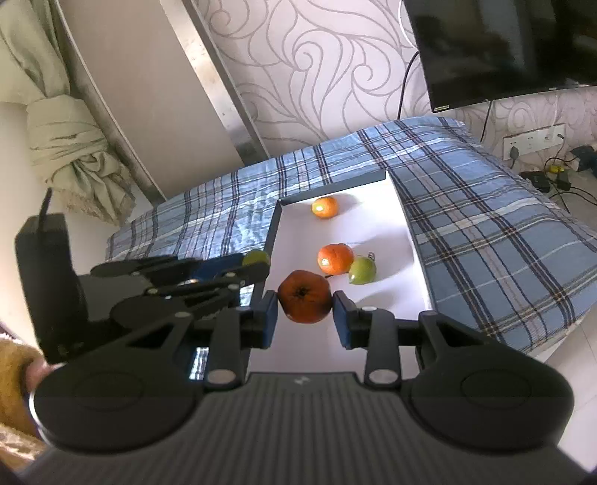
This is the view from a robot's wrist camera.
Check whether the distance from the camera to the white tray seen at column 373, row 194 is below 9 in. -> No.
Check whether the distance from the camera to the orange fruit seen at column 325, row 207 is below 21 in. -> Yes.
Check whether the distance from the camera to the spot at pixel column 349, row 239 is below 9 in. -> No.
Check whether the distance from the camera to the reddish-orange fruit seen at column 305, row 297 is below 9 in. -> Yes.
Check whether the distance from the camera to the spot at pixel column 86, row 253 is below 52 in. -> Yes.
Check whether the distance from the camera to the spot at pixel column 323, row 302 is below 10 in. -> Yes.
